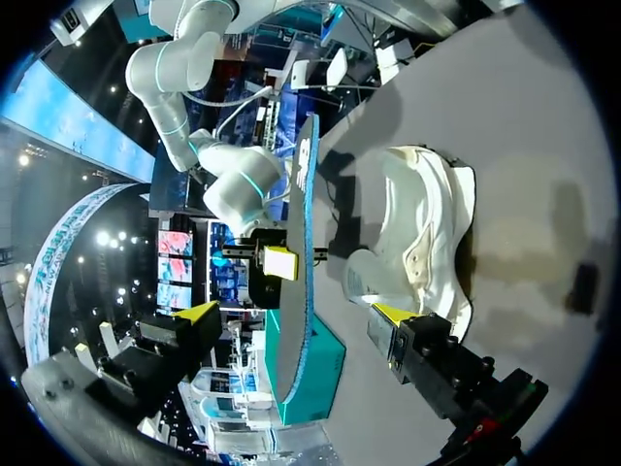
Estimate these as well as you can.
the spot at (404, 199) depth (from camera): 22.8 cm
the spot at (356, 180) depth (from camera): 46.2 cm
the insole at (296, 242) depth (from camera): 16.8 cm
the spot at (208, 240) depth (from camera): 576.5 cm
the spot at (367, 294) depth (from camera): 15.0 cm
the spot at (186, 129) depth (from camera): 43.4 cm
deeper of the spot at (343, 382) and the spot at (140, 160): The spot at (140, 160)
